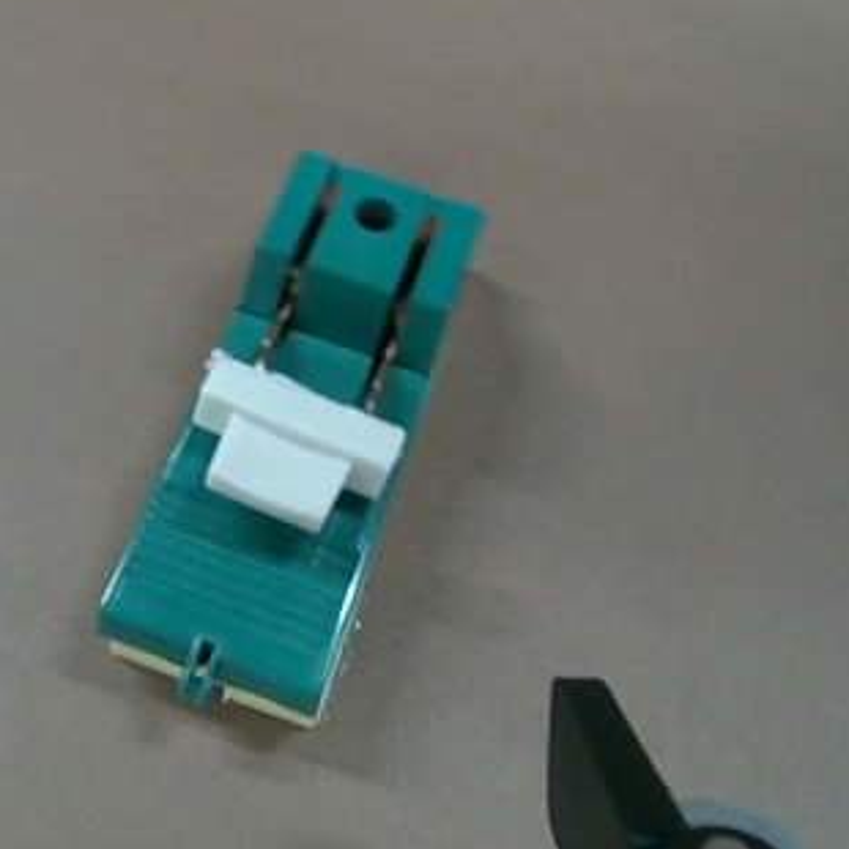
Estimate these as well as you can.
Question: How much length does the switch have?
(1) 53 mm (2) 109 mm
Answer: (2)

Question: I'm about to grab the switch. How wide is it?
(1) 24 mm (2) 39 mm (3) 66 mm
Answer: (2)

